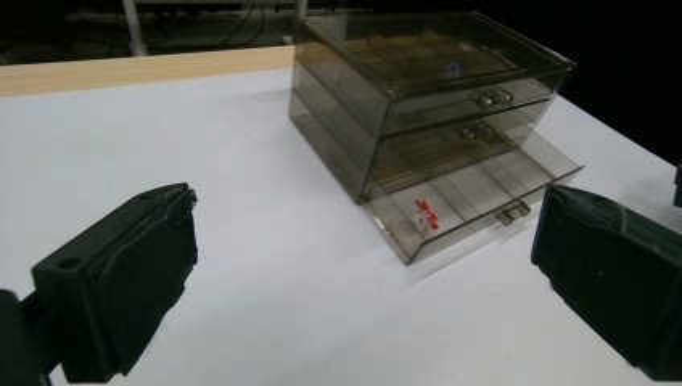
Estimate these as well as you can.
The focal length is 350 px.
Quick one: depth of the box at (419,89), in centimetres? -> I'd estimate 23.9 cm.
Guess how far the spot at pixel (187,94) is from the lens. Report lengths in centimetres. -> I'd say 36.4 cm.
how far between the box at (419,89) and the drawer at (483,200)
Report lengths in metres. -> Approximately 0.143 m.
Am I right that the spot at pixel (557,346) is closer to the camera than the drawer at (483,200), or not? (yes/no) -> Yes
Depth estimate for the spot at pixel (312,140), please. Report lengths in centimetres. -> Around 33.2 cm.
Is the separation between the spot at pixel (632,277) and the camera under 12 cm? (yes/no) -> Yes
